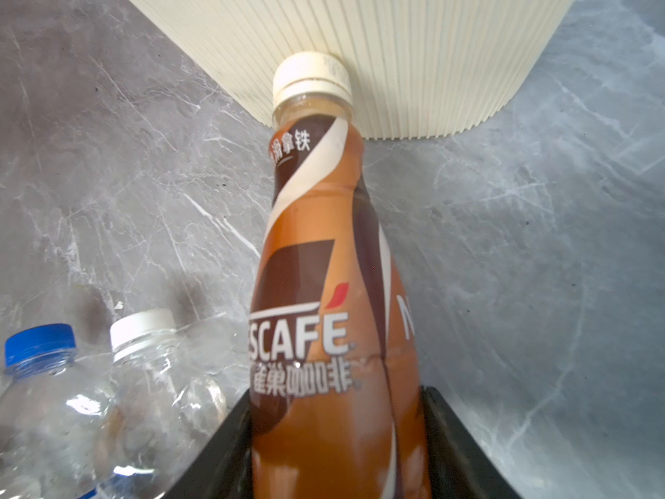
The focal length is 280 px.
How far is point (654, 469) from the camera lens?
11.9 cm

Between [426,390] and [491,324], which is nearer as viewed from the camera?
[426,390]

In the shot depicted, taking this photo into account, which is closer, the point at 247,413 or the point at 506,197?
the point at 247,413

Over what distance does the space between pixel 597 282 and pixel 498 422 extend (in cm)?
8.1

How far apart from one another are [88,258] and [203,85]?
0.158 metres

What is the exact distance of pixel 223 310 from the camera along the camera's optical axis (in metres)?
0.190

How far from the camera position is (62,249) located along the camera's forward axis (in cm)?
24.1

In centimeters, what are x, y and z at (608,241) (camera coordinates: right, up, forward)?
(13.8, 0.4, 13.4)

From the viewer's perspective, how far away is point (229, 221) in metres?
0.199

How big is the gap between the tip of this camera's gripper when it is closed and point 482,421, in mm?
91

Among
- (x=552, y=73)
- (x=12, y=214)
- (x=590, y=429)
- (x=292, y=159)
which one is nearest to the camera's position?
(x=292, y=159)

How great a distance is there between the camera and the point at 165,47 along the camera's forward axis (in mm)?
243

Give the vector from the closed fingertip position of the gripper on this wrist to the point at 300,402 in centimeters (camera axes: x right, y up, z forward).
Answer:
(-1.0, 1.7, -3.3)

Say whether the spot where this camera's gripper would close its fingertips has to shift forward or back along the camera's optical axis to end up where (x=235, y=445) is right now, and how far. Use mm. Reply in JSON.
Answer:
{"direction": "back", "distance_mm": 24}

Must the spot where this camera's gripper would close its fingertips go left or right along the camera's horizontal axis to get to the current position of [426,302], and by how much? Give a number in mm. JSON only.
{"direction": "right", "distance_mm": 50}

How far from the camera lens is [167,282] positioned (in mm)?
206

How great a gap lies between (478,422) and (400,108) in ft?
0.493

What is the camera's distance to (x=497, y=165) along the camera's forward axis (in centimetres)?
15.3

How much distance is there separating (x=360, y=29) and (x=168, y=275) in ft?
0.631

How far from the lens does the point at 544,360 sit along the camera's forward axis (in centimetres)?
13.5

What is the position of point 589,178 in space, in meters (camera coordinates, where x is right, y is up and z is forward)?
(0.134, 0.035, 0.140)

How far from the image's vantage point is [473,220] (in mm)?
153

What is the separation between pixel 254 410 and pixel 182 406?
0.148 m

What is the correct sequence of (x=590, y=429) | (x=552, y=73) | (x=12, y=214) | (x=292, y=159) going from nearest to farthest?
(x=292, y=159), (x=590, y=429), (x=552, y=73), (x=12, y=214)

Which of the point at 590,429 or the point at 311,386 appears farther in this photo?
the point at 590,429

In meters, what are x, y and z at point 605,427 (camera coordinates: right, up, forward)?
(0.126, -0.076, 0.125)

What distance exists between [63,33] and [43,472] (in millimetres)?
366
